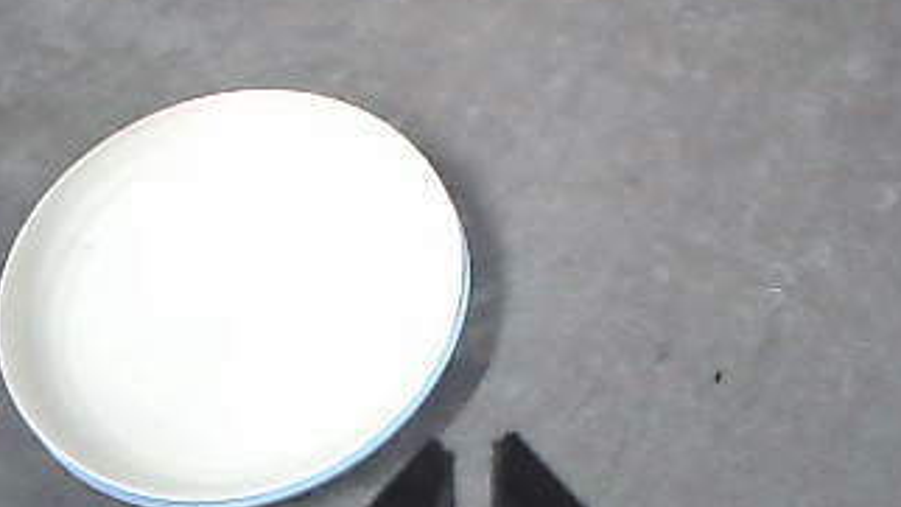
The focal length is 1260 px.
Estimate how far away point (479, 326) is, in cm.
54.2
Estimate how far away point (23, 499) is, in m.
0.52
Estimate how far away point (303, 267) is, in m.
0.56
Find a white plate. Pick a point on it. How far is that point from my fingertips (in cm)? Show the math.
Where the fingertips would meet: pixel (477, 481), depth: about 12.3 cm
White plate: pixel (236, 287), depth: about 55.8 cm
Forward = object depth - fingertip depth = 55.8 - 12.3 = 43.5 cm
Right of the fingertips: about -10.3 cm
Down from the fingertips: about 1.9 cm
Distance = sqrt(forward^2 + right^2 + down^2) = sqrt(43.5^2 + (-10.3)^2 + 1.9^2) = 44.7 cm
